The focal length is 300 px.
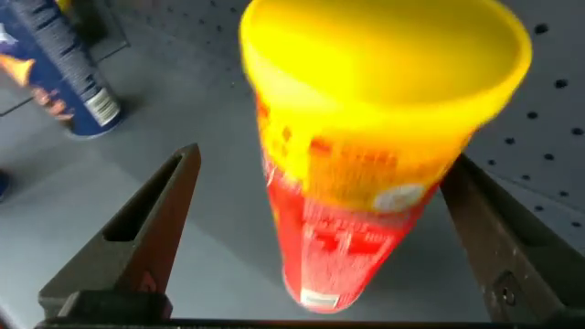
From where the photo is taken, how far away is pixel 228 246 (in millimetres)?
257

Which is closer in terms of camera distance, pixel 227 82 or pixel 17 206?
pixel 17 206

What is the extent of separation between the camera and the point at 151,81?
15.42 inches

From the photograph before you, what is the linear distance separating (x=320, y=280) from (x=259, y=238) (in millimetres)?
121

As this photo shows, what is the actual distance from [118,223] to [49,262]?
0.770ft

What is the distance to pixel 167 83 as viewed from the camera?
390 mm

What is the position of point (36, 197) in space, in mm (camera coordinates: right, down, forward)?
(-243, 29, 283)

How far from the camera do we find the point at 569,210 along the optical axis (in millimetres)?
232

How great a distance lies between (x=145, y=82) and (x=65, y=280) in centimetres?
37.9

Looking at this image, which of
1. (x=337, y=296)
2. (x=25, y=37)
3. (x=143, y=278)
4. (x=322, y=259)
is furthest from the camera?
(x=25, y=37)

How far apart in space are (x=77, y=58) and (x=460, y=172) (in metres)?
0.321

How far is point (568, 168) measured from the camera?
21.4 cm

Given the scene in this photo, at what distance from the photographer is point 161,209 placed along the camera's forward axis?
0.086 m

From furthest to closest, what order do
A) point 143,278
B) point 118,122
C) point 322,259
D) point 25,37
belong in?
point 118,122 → point 25,37 → point 322,259 → point 143,278

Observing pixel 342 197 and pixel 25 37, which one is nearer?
pixel 342 197

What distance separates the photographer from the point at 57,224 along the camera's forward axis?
0.267 metres

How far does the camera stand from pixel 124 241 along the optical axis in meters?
0.075

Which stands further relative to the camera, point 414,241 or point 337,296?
point 414,241

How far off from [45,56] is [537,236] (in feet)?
1.117

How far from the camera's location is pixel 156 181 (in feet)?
0.314

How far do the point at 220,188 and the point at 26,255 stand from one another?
0.543 feet

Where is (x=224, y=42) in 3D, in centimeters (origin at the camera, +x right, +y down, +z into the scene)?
(-7.6, -13.7, 33.1)

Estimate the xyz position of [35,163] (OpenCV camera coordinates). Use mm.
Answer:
(-266, -4, 308)
